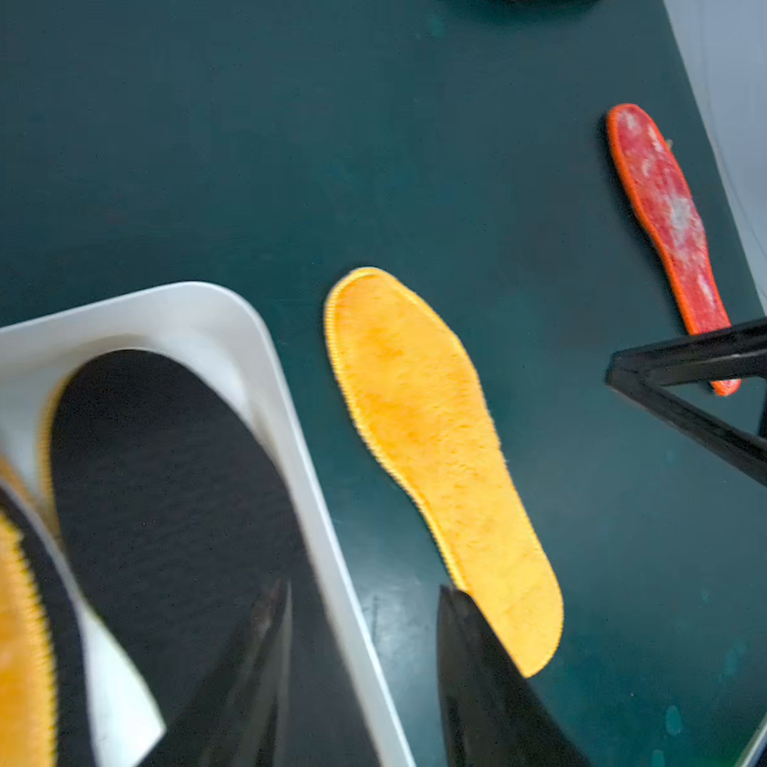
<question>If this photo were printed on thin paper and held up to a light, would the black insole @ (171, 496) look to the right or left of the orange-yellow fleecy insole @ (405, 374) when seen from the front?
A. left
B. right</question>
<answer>A.</answer>
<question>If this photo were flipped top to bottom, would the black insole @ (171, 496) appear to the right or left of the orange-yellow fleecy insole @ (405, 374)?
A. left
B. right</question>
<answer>A.</answer>
